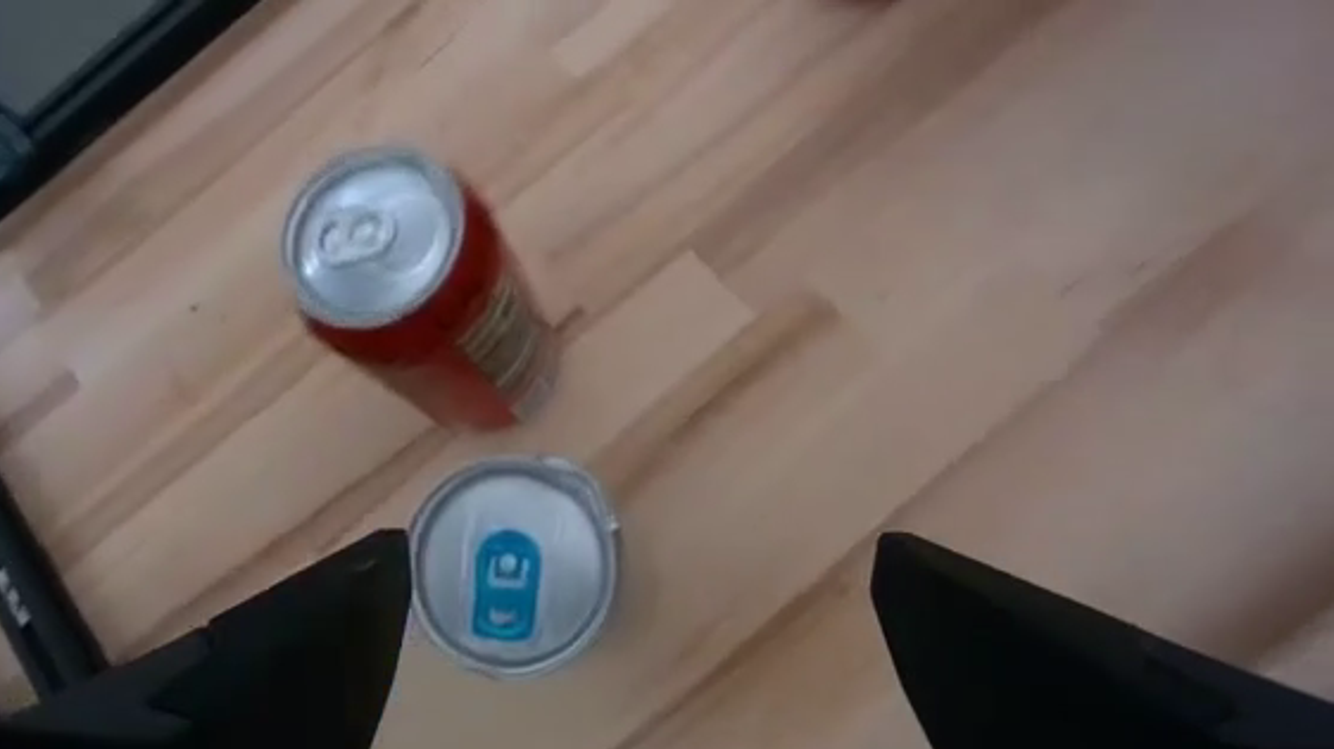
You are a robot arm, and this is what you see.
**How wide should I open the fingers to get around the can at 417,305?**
5.8 cm.

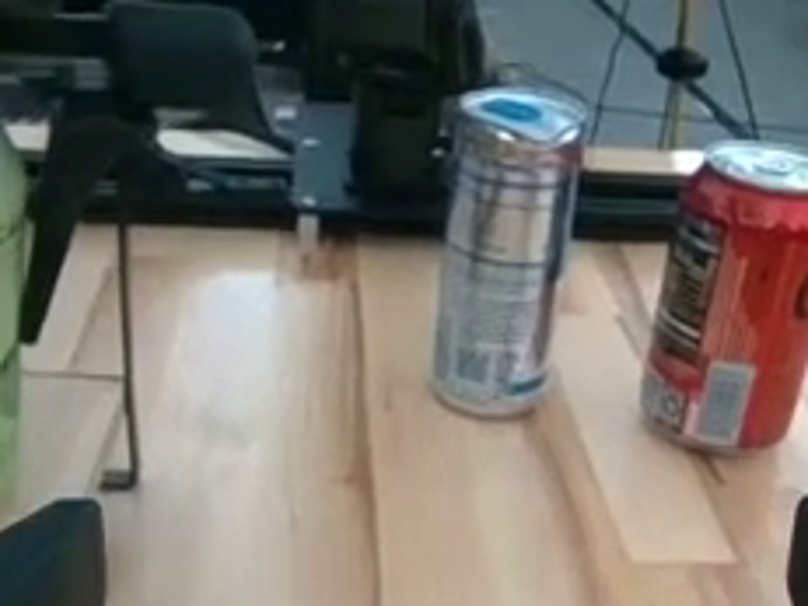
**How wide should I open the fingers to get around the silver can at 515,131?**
4.9 cm.

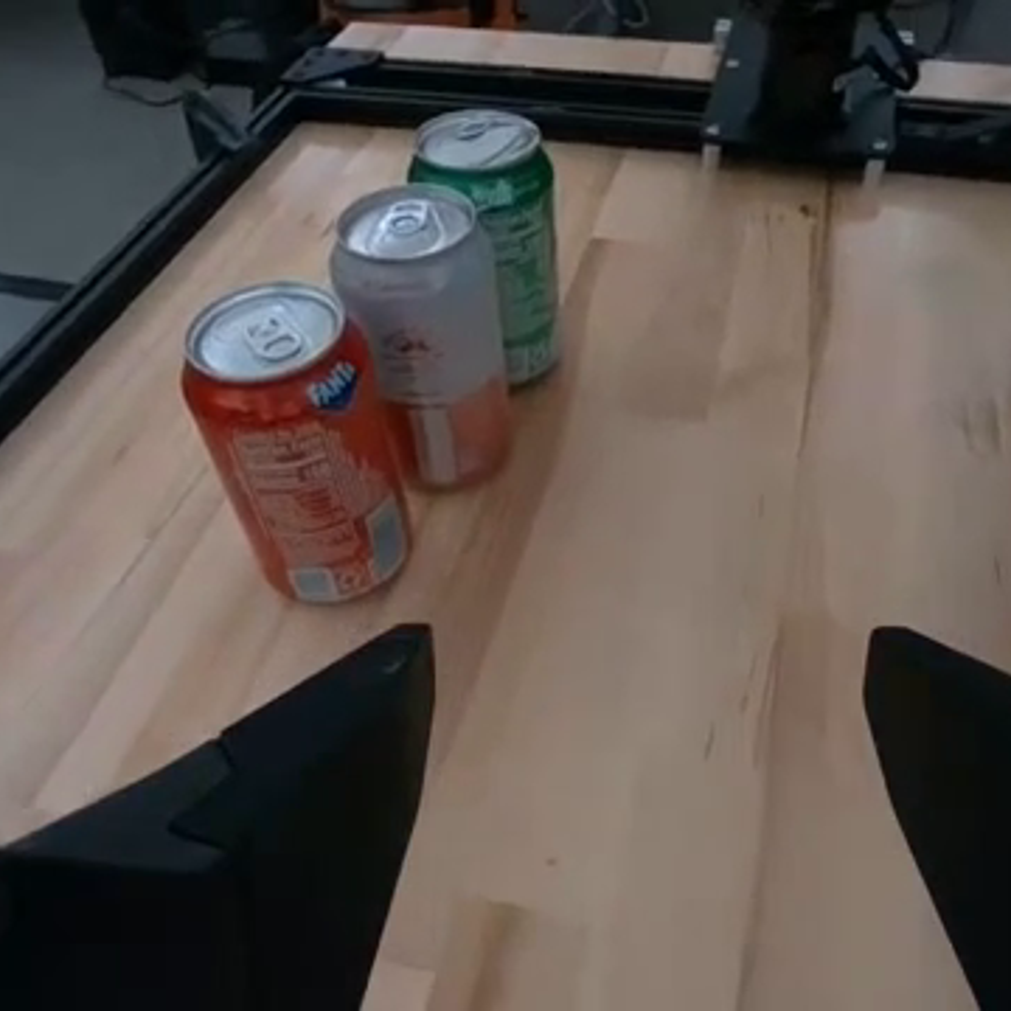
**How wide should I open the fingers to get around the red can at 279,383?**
6.0 cm.

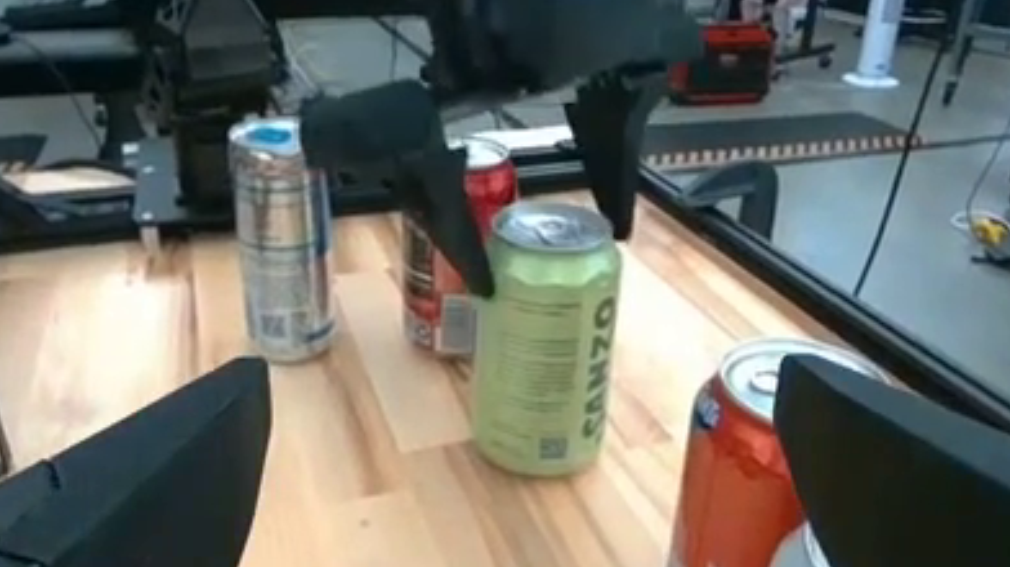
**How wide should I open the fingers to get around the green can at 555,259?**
6.0 cm.

